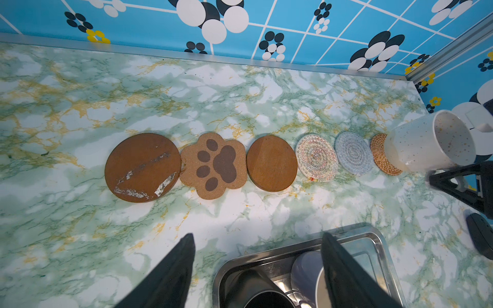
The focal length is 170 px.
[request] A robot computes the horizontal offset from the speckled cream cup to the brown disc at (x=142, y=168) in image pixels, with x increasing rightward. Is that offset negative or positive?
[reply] negative
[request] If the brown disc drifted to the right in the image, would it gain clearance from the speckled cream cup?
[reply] no
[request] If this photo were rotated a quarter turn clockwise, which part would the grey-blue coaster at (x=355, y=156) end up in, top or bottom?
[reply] bottom
